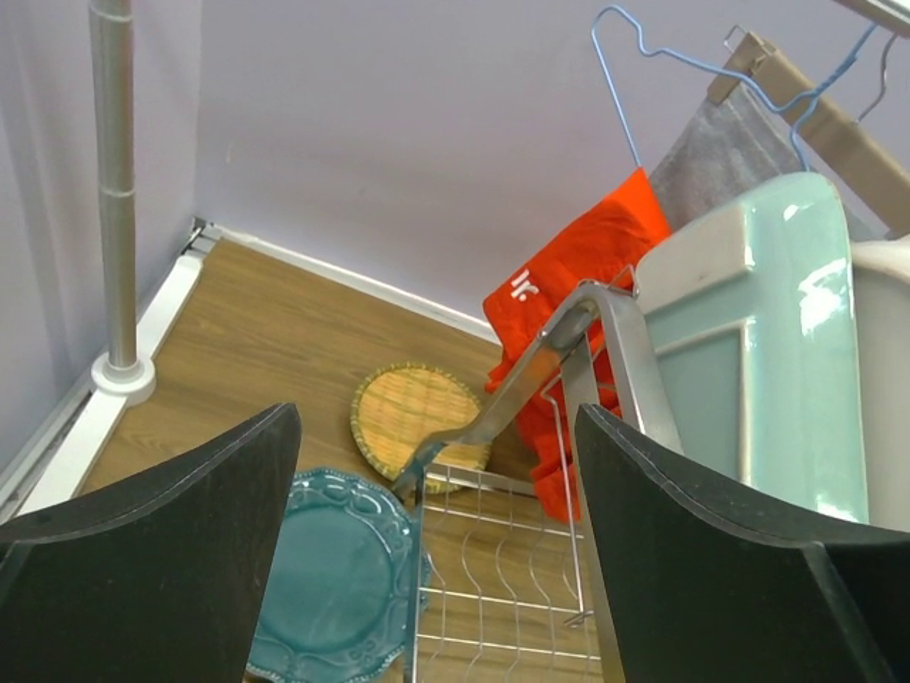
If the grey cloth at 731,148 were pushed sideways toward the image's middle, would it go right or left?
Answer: left
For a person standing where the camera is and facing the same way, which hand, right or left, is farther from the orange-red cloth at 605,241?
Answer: left
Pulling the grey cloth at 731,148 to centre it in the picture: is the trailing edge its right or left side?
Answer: right
